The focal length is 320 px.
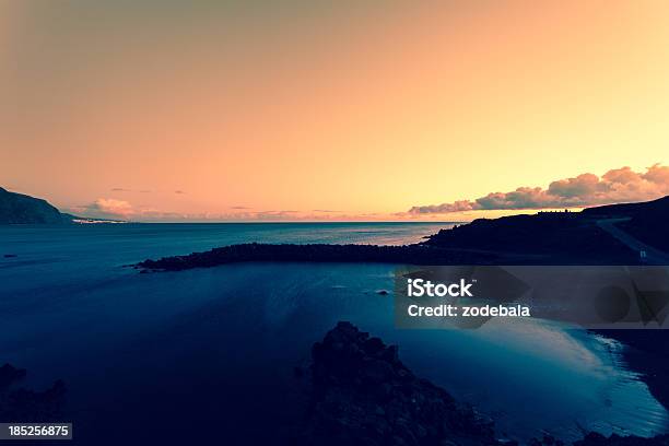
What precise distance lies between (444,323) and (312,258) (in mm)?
44100

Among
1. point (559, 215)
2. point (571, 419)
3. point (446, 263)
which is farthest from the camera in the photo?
point (559, 215)

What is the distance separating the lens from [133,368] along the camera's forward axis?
21.8 meters

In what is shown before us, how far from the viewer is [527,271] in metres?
46.5

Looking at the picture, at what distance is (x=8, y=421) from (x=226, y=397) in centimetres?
1033

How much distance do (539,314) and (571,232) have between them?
43.4 metres

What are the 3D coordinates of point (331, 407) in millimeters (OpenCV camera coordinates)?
(-132, 8894, 15375)

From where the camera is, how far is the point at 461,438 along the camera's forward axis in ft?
46.3

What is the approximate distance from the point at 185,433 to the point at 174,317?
2022 centimetres

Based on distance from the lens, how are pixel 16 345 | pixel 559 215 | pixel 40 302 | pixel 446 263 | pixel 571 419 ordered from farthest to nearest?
1. pixel 559 215
2. pixel 446 263
3. pixel 40 302
4. pixel 16 345
5. pixel 571 419

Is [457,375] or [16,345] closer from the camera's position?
[457,375]

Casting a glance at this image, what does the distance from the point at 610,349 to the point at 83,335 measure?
43.1 metres

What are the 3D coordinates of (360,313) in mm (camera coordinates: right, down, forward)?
(2783, 9771, 34500)

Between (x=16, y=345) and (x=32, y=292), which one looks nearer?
(x=16, y=345)

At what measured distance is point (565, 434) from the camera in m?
15.2

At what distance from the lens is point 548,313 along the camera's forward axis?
31672mm

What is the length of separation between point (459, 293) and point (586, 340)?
1712cm

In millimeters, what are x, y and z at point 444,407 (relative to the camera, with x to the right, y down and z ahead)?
(5291, 8871, 15336)

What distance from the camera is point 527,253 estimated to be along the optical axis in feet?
205

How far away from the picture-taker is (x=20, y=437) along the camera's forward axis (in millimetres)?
14922

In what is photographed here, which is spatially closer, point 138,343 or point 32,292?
point 138,343

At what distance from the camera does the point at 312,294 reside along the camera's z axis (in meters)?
42.5

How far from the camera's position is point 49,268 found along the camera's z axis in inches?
2475
